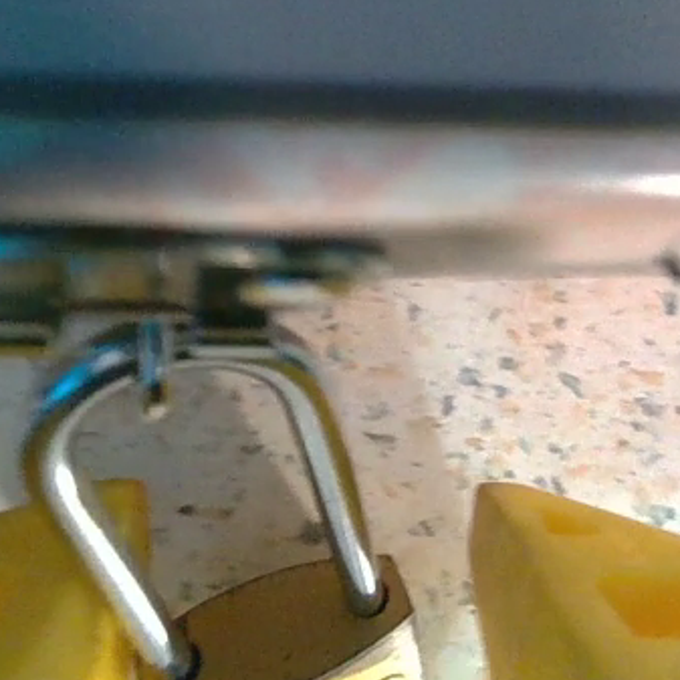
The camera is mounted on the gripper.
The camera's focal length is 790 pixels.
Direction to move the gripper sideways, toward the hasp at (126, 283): left.
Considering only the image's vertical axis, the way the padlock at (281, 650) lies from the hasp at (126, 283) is down.
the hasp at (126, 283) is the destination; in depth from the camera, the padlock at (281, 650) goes closer
